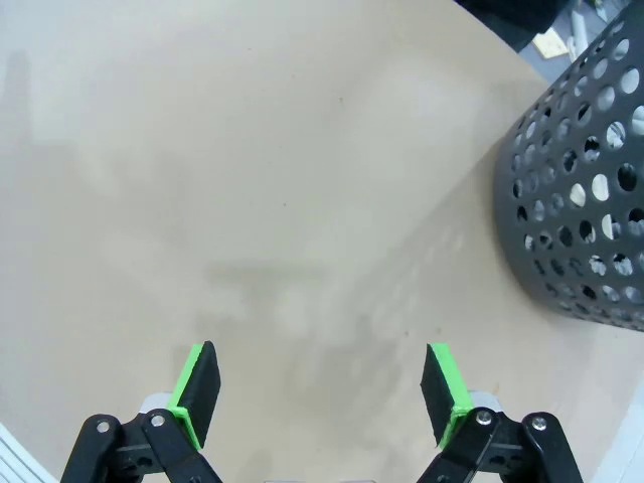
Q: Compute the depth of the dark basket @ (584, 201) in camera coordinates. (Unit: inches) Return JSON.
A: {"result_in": 6.7}
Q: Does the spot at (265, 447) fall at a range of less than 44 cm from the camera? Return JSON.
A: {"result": true}
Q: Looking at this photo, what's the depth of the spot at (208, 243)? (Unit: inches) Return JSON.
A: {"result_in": 9.5}
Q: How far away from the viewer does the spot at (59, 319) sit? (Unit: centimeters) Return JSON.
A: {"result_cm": 21.4}
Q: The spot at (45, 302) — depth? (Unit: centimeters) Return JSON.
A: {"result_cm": 21.3}
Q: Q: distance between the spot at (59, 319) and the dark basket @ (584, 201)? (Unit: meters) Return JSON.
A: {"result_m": 0.352}
